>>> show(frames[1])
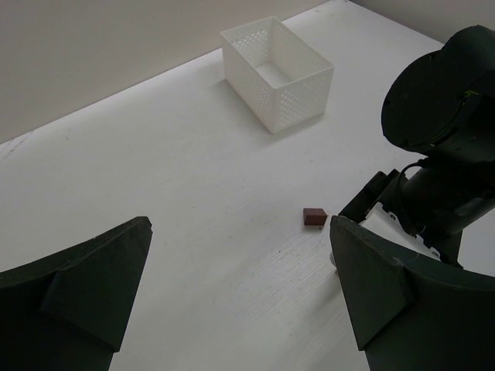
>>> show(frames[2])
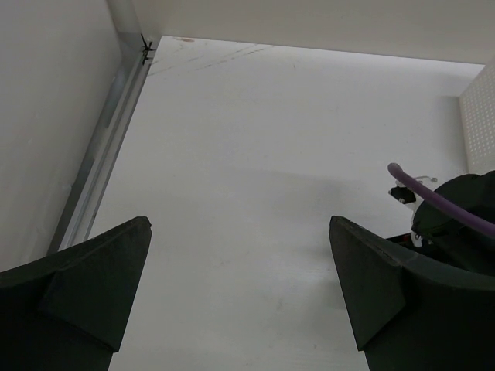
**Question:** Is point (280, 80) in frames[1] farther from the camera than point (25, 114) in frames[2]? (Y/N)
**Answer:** Y

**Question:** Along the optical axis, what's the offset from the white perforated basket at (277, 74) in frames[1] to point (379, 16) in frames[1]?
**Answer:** 139 millimeters

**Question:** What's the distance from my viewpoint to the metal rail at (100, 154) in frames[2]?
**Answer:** 536 millimeters

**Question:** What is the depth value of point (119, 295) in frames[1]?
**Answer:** 117 millimeters

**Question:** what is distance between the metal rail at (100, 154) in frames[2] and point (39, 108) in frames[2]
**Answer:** 123 millimeters

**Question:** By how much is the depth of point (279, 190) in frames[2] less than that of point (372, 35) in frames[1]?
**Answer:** 243 millimeters

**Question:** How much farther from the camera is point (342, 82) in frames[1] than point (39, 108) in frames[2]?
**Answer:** 196 millimeters

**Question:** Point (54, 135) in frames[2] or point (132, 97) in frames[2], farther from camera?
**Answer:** point (132, 97) in frames[2]

